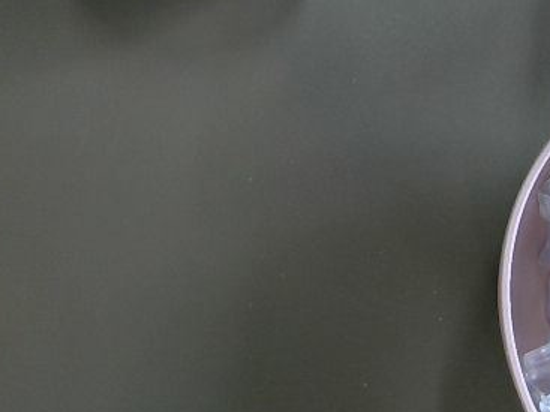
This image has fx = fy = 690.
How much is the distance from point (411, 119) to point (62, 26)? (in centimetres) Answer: 20.1 cm
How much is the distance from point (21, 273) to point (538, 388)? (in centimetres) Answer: 25.7 cm
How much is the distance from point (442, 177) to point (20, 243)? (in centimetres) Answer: 22.3 cm
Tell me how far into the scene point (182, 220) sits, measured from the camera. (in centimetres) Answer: 36.8 cm
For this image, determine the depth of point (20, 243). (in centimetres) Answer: 37.4 cm
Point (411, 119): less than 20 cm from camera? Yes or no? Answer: no
